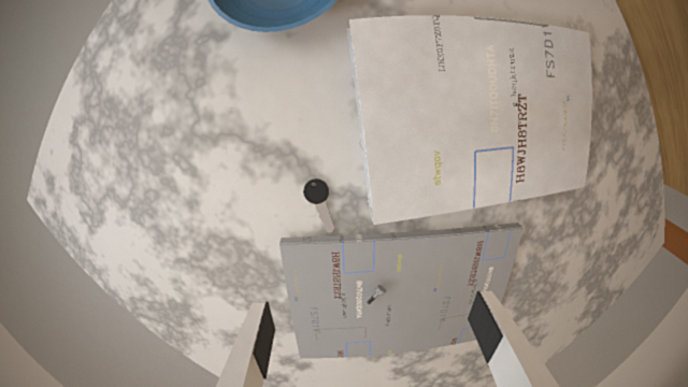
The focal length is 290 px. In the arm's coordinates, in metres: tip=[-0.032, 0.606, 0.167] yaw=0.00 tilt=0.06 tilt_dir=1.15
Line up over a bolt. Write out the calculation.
Bolt: at (378, 291)
Going straight down, the gripper lands at: (354, 203)
Error right in the image ≈ 0.020 m
Error up in the image ≈ -0.074 m
Image right, in the arm's axes = (cos(yaw), sin(yaw)) = (cos(0.00), sin(0.00)) = (1.000, 0.000)
Image up, in the arm's axes = (-sin(yaw), cos(yaw)) = (0.000, 1.000)
Move = error right × image right + error up × image up = 0.020 × (1.000, 0.000) + (-0.074) × (0.000, 1.000) = (0.020, -0.074) m
New position = tip + move = (-0.032, 0.606) + (0.020, -0.074) = (-0.012, 0.532) m
Distance to move = √(0.020² + (-0.074)²) = 0.077 m
Lined up before moving (within 0.02 m)? 0.077 ≥ 0.02, so no
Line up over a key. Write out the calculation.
Key: at (319, 200)
Going straight down, the gripper lands at: (354, 203)
Error right in the image ≈ -0.026 m
Error up in the image ≈ 0.005 m
Image right, in the arm's axes = (cos(yaw), sin(yaw)) = (cos(0.00), sin(0.00)) = (1.000, 0.000)
Image up, in the arm's axes = (-sin(yaw), cos(yaw)) = (0.000, 1.000)
Move = error right × image right + error up × image up = -0.026 × (1.000, 0.000) + 0.005 × (0.000, 1.000) = (-0.026, 0.005) m
New position = tip + move = (-0.032, 0.606) + (-0.026, 0.005) = (-0.058, 0.611) m
Distance to move = √((-0.026)² + 0.005²) = 0.026 m
Lined up before moving (within 0.02 m)? 0.026 ≥ 0.02, so no
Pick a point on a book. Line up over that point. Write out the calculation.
Book: at (411, 280)
Going straight down, the gripper lands at: (354, 203)
Error right in the image ≈ 0.050 m
Error up in the image ≈ -0.070 m
Image right, in the arm's axes = (cos(yaw), sin(yaw)) = (cos(0.00), sin(0.00)) = (1.000, 0.000)
Image up, in the arm's axes = (-sin(yaw), cos(yaw)) = (0.000, 1.000)
Move = error right × image right + error up × image up = 0.050 × (1.000, 0.000) + (-0.070) × (0.000, 1.000) = (0.050, -0.070) m
New position = tip + move = (-0.032, 0.606) + (0.050, -0.070) = (0.018, 0.536) m
Distance to move = √(0.050² + (-0.070)²) = 0.086 m
Lined up before moving (within 0.02 m)? 0.086 ≥ 0.02, so no
